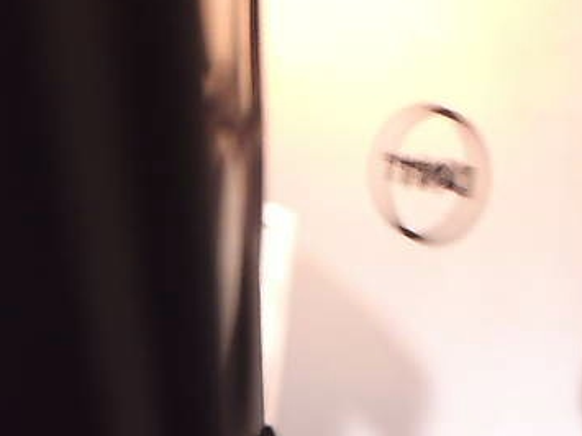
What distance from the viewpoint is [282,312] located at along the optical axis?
27.5cm

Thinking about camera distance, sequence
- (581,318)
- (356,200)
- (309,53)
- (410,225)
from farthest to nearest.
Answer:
(309,53) > (356,200) > (410,225) > (581,318)

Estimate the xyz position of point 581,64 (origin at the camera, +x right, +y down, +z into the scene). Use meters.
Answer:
(0.071, -0.037, 0.181)

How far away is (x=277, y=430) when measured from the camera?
27.5 centimetres

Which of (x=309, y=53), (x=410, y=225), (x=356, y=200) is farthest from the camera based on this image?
(x=309, y=53)

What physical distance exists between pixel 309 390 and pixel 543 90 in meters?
0.13

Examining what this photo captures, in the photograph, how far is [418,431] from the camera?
0.22 meters

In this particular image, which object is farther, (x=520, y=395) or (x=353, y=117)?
(x=353, y=117)

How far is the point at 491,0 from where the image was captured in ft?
0.66

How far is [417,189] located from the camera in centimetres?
22.3

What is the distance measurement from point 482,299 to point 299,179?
90mm

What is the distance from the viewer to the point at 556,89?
0.610 ft

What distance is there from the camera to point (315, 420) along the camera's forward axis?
259mm

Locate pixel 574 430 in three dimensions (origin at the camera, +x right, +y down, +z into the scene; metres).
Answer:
(0.067, 0.050, 0.180)

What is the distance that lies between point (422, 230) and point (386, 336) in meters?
0.04

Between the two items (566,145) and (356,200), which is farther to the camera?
(356,200)

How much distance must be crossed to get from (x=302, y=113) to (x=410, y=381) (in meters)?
0.10

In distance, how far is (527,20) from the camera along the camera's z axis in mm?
194

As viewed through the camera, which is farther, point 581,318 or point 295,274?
point 295,274

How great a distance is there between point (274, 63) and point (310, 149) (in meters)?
0.04

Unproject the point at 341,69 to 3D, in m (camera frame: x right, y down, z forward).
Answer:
(0.017, -0.051, 0.252)

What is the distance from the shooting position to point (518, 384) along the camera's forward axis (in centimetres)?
19.3

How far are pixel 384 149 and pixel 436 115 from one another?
0.02 meters
